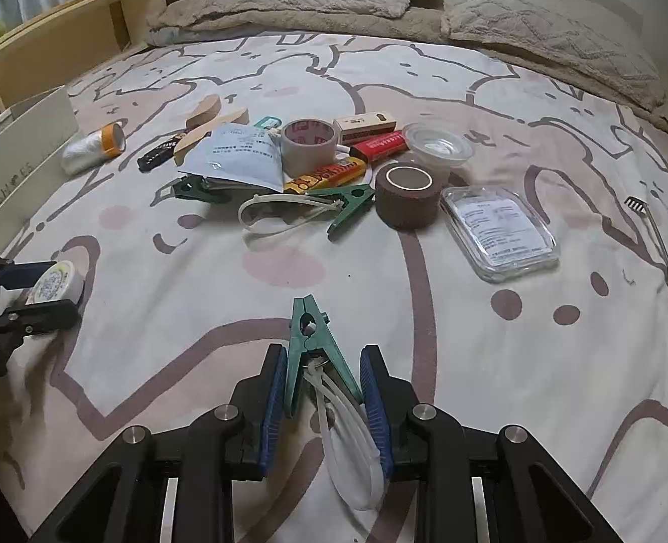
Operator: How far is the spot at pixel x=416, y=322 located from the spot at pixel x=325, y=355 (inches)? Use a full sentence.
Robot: In the real scene, the spot at pixel x=416, y=322 and the spot at pixel x=325, y=355 are separated by 2.0 inches, point to point.
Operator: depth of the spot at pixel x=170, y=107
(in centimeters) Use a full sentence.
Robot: From the viewpoint of this photo, the spot at pixel x=170, y=107 is 37.6 centimeters away.
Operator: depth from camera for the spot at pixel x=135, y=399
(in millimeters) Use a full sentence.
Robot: From the lens, the spot at pixel x=135, y=399 is about 120 millimeters away.
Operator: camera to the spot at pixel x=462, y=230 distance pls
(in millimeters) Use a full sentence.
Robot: The spot at pixel x=462, y=230 is at a depth of 184 millimeters.
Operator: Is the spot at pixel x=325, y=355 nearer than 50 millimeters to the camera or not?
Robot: no
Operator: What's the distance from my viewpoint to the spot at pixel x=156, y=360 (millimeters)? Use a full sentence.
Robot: The spot at pixel x=156, y=360 lies at roughly 134 millimeters from the camera.
